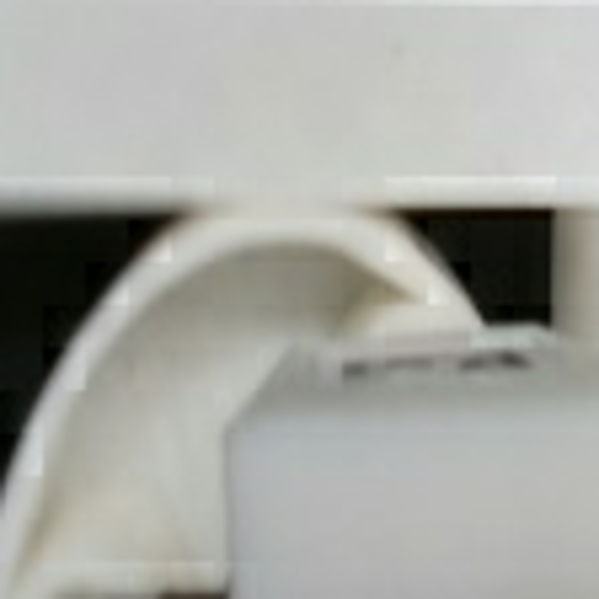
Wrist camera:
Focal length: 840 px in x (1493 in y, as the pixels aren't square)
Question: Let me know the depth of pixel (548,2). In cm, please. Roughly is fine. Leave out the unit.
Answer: 13

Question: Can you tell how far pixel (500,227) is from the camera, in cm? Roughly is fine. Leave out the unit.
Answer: 16

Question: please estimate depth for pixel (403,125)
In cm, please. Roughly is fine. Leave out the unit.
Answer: 13

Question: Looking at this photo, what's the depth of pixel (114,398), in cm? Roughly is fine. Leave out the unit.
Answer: 15

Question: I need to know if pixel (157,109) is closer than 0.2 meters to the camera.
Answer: Yes.

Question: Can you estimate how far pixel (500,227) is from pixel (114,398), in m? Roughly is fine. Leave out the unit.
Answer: 0.07

